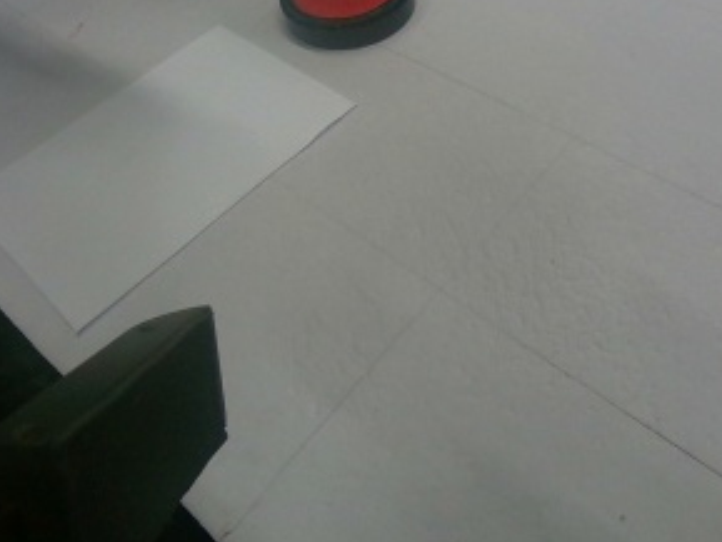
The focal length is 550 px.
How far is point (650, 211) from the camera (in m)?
0.209
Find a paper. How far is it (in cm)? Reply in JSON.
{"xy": [101, 203], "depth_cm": 23.2}
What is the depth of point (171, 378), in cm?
6.6
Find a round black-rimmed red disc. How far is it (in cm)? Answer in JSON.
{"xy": [338, 21], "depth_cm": 26.0}
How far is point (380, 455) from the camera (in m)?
0.172
